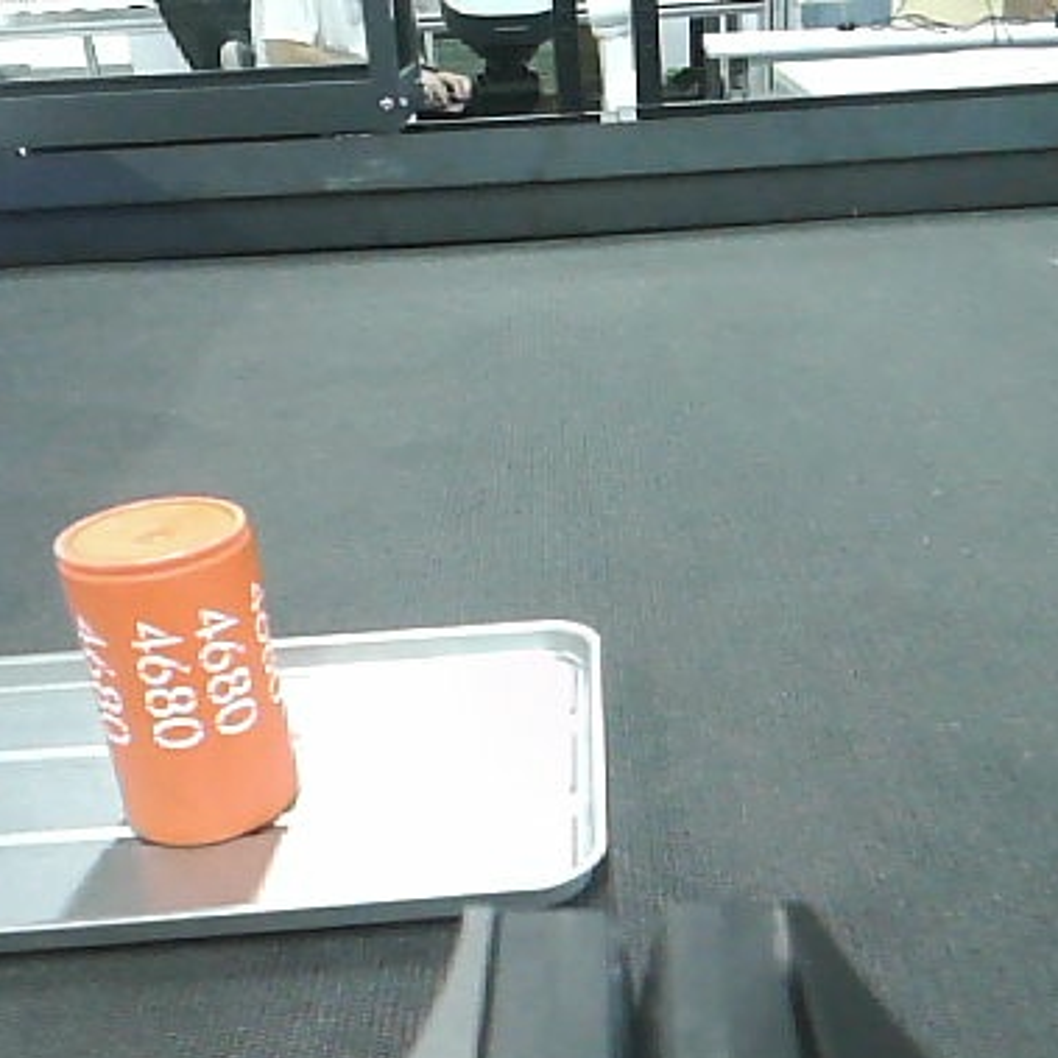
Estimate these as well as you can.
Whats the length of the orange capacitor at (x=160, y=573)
9.1 cm.
